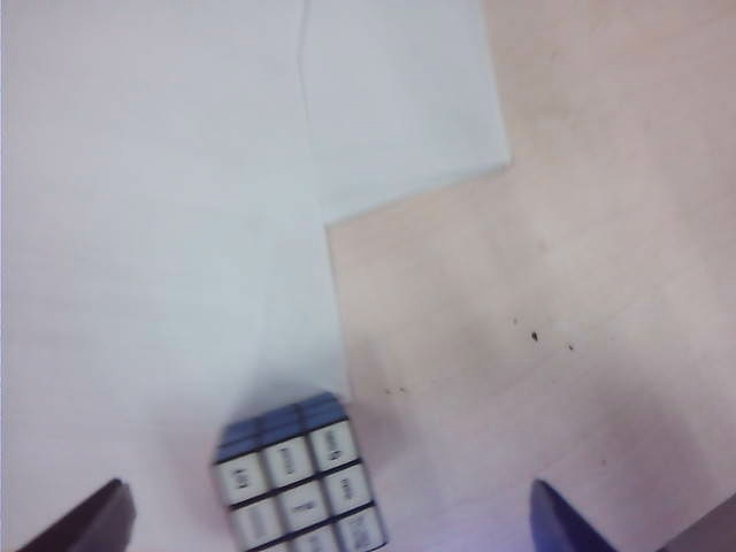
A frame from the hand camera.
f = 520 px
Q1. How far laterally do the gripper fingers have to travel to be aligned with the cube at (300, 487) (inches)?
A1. left 0.9 inches

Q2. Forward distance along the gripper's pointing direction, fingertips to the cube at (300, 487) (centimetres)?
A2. 7.9 centimetres

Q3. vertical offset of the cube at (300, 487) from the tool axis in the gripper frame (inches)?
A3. down 3.8 inches

